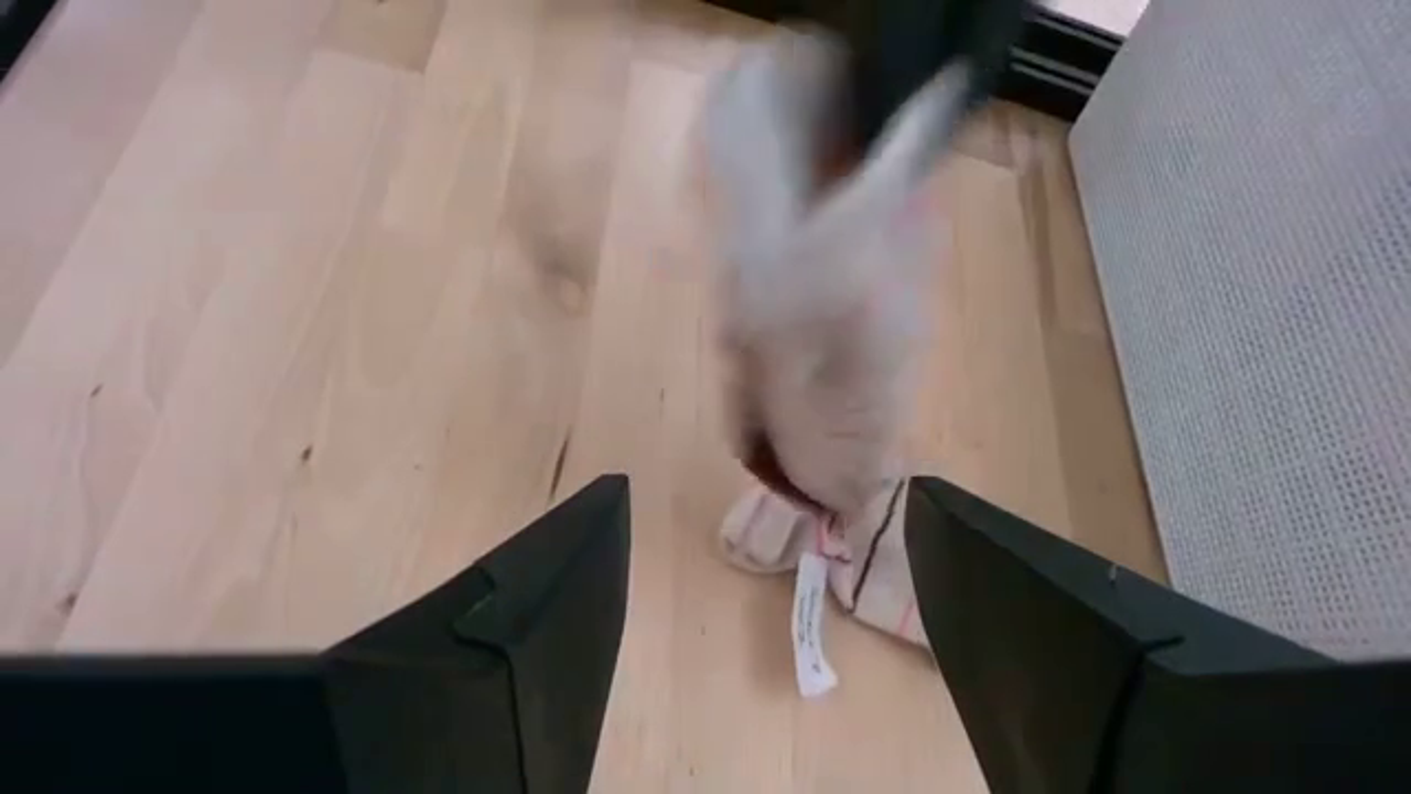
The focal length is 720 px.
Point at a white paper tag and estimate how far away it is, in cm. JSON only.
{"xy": [810, 585], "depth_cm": 28.6}
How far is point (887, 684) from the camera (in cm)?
28.4
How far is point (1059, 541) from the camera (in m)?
0.083
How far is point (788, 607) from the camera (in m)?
0.285
